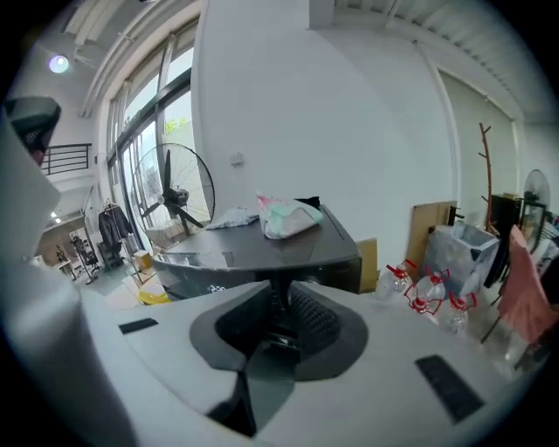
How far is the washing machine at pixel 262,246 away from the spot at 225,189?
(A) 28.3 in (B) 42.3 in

B

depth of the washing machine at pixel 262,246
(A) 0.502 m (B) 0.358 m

B

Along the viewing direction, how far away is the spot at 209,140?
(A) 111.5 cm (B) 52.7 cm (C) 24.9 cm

A

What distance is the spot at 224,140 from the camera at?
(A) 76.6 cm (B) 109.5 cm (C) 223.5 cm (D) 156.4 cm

B

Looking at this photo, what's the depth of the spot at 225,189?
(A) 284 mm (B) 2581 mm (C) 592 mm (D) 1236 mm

D

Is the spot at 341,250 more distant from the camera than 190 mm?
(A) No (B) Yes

B

